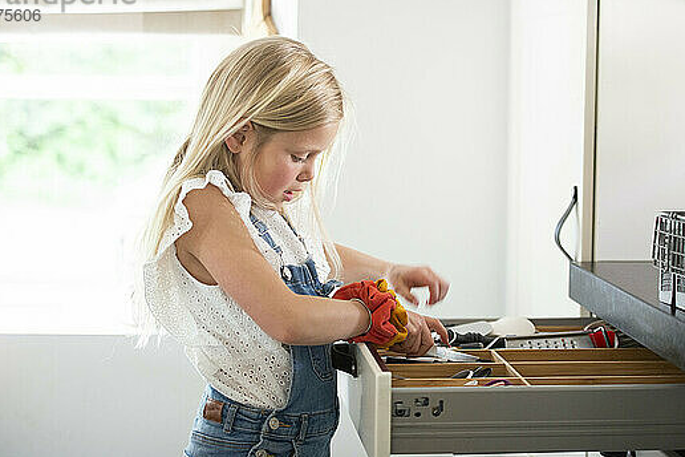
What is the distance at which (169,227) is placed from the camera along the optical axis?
1.66m

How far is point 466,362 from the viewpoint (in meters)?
1.63

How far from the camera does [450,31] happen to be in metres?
2.85

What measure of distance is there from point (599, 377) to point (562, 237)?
0.91 m

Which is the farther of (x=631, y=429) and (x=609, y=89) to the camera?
(x=609, y=89)

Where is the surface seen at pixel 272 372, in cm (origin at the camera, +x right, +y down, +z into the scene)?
(-11, 23, 171)

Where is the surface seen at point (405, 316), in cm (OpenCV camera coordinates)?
(9, 13, 161)

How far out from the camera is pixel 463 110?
2.87 meters

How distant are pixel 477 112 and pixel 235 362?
1388mm

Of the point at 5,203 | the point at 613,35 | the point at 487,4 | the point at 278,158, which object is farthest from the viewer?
the point at 5,203

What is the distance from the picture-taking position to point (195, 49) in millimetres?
3328

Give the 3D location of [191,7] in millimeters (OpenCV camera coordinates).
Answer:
(-449, -658, 3198)

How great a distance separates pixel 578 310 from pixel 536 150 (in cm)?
48

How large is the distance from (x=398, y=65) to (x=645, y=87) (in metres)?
0.83

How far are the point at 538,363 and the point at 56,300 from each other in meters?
1.95

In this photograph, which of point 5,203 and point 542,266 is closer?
point 542,266

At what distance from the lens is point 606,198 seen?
2194mm

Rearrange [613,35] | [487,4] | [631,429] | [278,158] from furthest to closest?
[487,4]
[613,35]
[278,158]
[631,429]

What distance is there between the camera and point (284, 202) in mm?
1804

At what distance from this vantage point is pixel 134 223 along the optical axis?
3.37m

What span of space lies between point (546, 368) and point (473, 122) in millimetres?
1396

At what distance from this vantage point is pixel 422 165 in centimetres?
288

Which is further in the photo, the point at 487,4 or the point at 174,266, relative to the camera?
the point at 487,4
